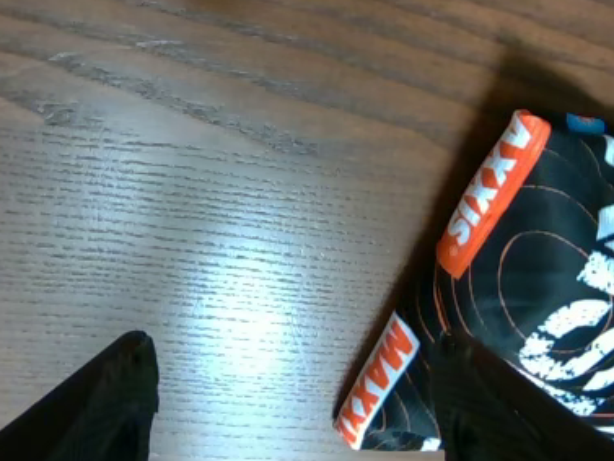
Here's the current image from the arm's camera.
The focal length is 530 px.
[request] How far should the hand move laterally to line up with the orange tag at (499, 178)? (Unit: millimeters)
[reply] My estimate is 68 millimeters right.
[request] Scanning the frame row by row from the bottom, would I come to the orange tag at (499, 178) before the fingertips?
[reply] No.
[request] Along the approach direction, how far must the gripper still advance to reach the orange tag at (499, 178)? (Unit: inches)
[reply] Still 3 inches.
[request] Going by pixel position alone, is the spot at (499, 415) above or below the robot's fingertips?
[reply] In the frame, the spot at (499, 415) is below the robot's fingertips.
